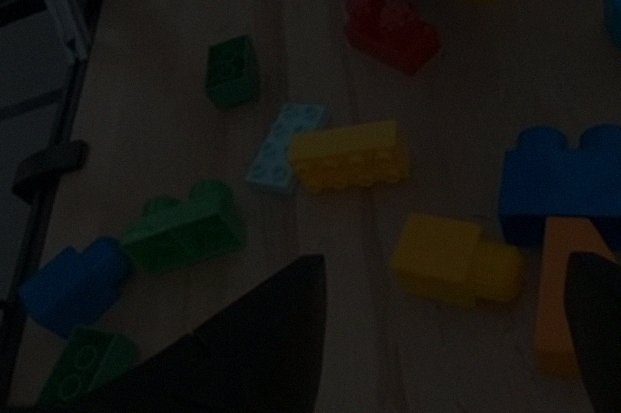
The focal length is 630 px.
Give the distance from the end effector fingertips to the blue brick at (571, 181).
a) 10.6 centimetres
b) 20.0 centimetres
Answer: b
